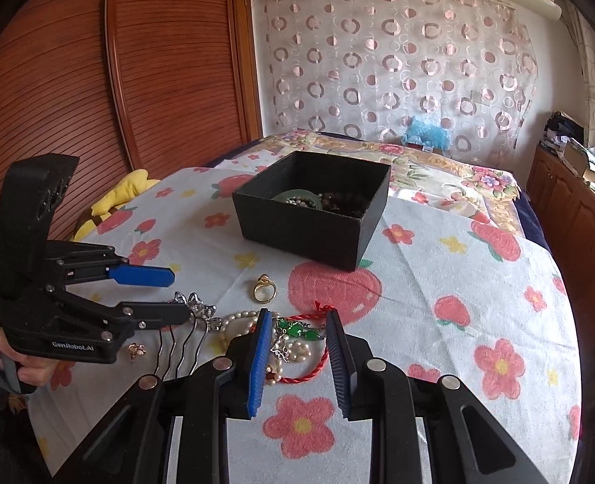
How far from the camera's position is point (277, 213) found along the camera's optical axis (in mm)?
217

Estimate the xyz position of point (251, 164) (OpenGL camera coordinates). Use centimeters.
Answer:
(-19.9, 34.2, -104.0)

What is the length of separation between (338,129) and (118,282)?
215.0 cm

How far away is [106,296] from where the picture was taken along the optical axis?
0.211 metres

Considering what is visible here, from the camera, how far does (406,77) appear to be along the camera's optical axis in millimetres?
1469

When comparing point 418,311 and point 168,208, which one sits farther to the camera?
point 168,208

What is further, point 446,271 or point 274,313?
point 446,271

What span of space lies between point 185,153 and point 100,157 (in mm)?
419

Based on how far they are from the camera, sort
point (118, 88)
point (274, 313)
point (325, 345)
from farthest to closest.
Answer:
point (118, 88)
point (274, 313)
point (325, 345)

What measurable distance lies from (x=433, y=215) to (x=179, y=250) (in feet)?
1.013

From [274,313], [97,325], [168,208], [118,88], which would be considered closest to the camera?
[97,325]

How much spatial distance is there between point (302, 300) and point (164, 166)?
994 millimetres

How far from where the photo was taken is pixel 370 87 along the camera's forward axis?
1642 millimetres

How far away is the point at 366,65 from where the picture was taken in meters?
1.537

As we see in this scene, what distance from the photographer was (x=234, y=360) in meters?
0.077

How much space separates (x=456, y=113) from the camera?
144.1 cm

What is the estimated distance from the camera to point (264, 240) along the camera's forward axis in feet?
0.819

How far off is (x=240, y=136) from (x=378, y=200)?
50.94 inches

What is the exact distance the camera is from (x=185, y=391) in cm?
6.4

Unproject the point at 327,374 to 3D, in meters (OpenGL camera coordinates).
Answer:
(0.020, -0.087, -0.146)

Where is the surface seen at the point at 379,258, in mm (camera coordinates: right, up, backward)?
(78, -15, -228)

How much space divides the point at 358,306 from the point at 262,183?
0.165 metres

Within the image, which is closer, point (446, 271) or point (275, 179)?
point (446, 271)
